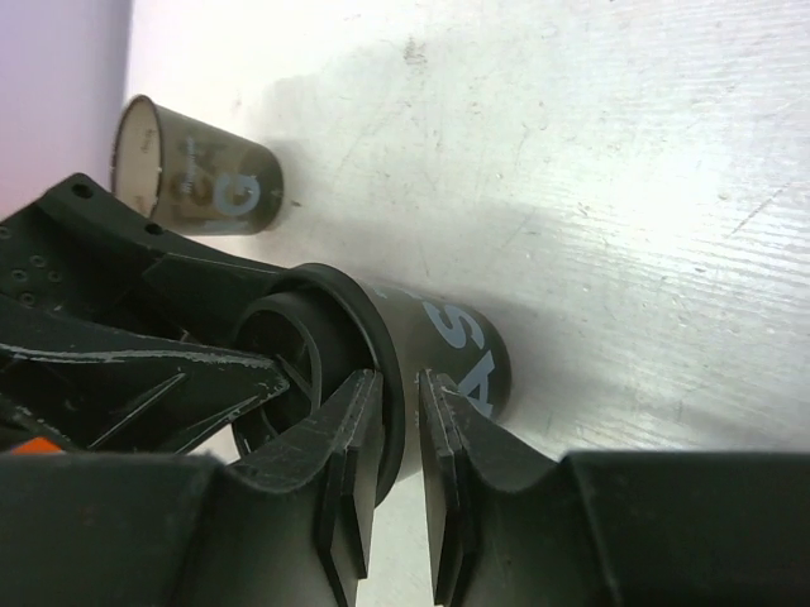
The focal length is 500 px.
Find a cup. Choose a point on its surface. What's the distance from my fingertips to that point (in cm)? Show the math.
Where the fingertips would meet: at (392, 364), depth ≈ 14.9 cm
Cup: at (195, 177), depth ≈ 29.0 cm
Forward = object depth − fingertip depth = 29.0 − 14.9 = 14.1 cm
Right of the fingertips ≈ -11.8 cm
Down from the fingertips ≈ -9.1 cm
Total distance = √(forward² + right² + down²) = √(14.1² + (-11.8)² + (-9.1)²) = 20.5 cm
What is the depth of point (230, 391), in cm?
17.2
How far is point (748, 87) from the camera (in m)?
0.165
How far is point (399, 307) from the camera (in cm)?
17.2
